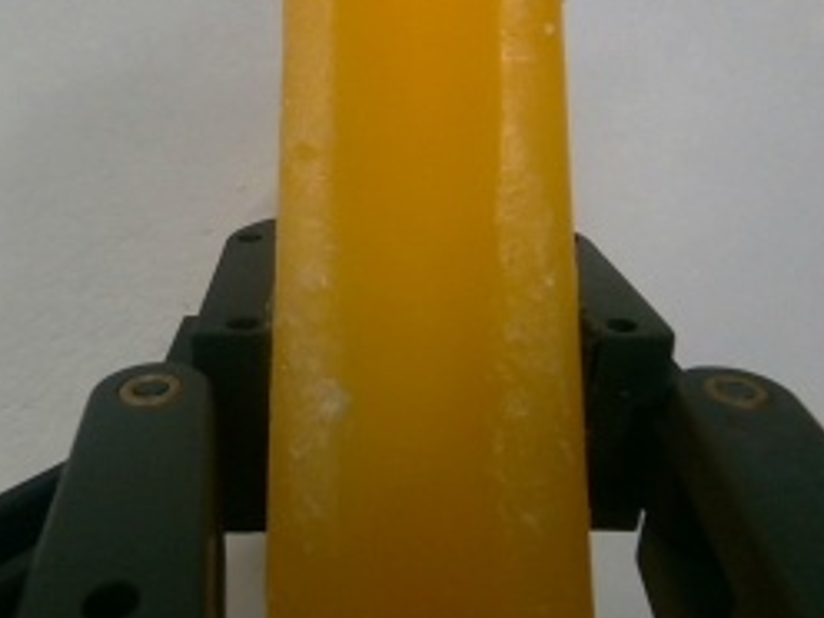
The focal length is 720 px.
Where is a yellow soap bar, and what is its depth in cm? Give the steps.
Pixel: (426, 496)
Edge pixels: (277, 295), (576, 295)
Size in the image = 576 − 277 = 299 px
Physical size ≈ 3.2 cm
Distance from the camera = focal length × physical size ÷ size in the image = 720 × 3.2 ÷ 299 = 7.7 cm
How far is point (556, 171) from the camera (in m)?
0.080
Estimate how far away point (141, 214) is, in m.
0.142
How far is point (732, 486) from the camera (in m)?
0.063
